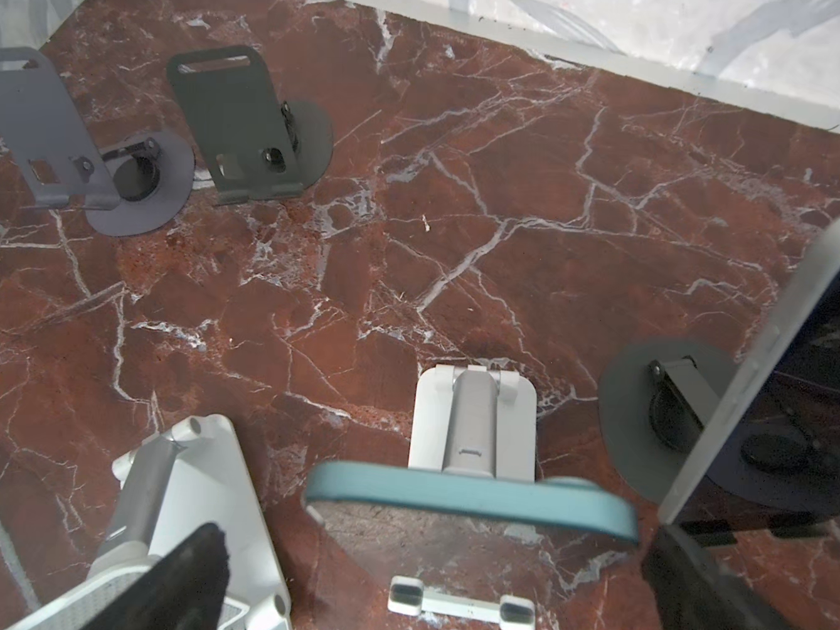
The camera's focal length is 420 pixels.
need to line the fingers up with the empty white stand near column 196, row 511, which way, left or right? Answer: Left
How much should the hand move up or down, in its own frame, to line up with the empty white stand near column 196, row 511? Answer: 105 millimetres down
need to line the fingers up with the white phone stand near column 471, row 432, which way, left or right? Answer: Right
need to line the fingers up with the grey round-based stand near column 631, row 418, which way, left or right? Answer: Right
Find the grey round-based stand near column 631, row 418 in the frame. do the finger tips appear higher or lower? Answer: Lower
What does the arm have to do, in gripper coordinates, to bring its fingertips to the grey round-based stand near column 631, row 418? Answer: 105 millimetres to the right; 65 millimetres down; 116 millimetres forward
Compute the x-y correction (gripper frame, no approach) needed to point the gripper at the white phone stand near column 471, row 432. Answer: 15 millimetres to the right; 39 millimetres down
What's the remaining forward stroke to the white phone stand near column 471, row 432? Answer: 76 millimetres
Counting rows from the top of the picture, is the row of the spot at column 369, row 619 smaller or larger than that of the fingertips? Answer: Larger
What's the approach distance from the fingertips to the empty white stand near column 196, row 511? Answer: 91 millimetres
